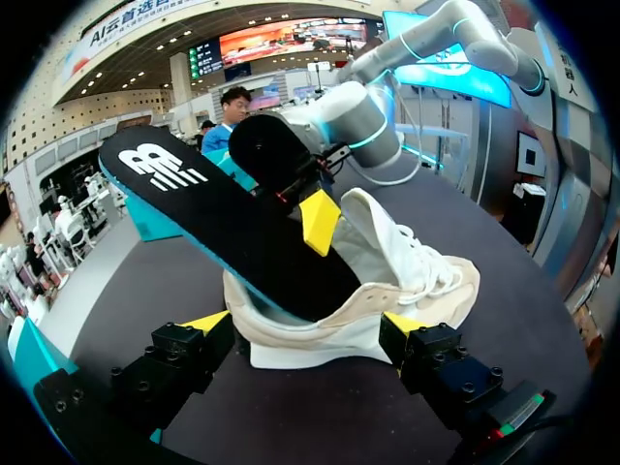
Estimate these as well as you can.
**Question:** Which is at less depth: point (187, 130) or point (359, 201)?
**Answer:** point (359, 201)

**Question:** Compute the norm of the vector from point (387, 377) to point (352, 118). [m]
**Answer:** 0.330 m

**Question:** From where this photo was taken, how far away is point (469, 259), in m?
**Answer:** 0.270 m

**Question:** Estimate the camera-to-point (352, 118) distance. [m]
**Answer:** 0.259 m

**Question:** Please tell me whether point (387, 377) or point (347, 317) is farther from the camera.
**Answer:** point (387, 377)

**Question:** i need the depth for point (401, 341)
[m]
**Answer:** 0.080 m

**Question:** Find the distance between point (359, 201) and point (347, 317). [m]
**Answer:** 0.086 m

